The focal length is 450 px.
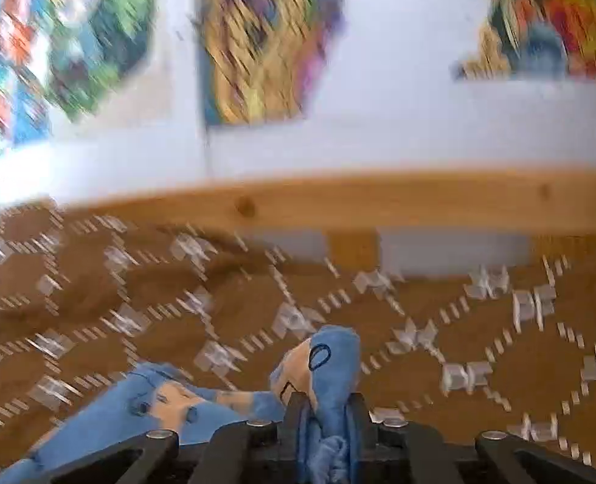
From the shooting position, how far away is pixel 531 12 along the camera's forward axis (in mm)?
355

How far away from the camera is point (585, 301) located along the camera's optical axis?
26.2 centimetres

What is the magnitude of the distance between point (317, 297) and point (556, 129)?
27.4 centimetres

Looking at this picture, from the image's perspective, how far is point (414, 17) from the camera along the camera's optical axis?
40.3 cm

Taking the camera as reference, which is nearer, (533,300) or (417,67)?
(533,300)

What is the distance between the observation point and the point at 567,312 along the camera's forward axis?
0.882 feet

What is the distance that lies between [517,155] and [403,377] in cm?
24.2

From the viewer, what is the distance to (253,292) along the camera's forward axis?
0.393 m

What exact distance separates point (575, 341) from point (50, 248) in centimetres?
46.8

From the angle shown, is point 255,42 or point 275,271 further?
point 255,42

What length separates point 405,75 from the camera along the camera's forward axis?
42.3cm

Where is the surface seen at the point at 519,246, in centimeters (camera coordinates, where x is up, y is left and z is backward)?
(-0.1, -18.5, -35.2)

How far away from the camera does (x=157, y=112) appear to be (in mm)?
548

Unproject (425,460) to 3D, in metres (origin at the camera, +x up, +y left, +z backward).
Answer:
(-0.040, -0.023, -0.075)

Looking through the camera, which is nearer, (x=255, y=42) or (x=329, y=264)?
(x=329, y=264)

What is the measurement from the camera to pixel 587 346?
0.246 meters

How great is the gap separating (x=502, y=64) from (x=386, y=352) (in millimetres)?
289
